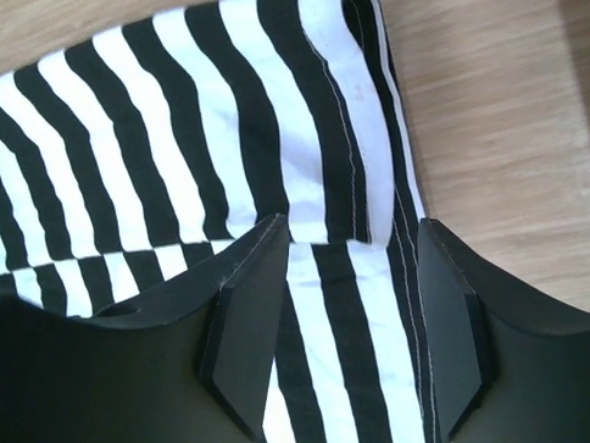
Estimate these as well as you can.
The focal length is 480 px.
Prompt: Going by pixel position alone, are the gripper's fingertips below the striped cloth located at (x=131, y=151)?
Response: Yes.

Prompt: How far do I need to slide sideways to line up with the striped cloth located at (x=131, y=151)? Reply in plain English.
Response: 11.8 centimetres left.

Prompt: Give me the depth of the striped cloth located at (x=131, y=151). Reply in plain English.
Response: I'd say 25.2 centimetres.

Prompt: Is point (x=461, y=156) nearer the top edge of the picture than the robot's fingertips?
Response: Yes.

